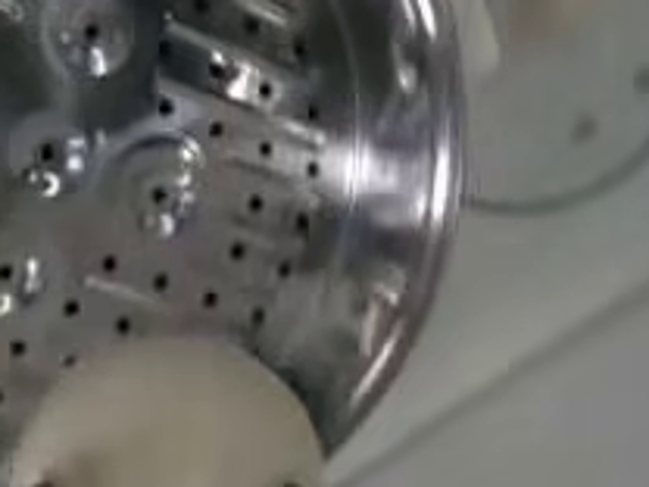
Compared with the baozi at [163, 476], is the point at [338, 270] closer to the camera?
nope
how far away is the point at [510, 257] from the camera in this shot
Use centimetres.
70.8 cm
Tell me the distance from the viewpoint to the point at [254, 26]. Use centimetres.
43.7 cm
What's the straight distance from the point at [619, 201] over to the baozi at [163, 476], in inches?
22.3 in
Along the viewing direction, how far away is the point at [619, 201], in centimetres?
74.2 cm
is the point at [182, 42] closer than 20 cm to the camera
nope
